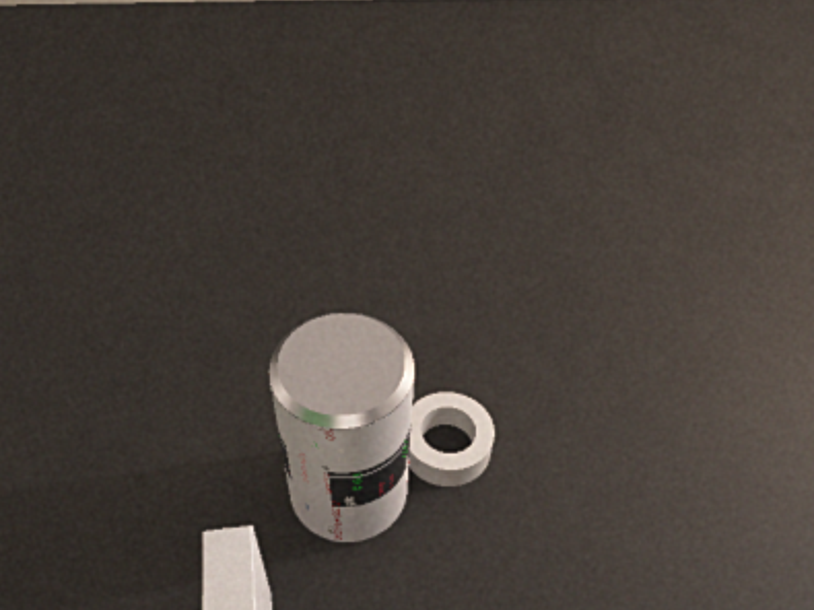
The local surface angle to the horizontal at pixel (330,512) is 90°.
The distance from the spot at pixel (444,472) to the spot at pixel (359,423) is 12 cm.
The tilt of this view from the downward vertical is 42°.
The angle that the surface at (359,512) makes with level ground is 90°.
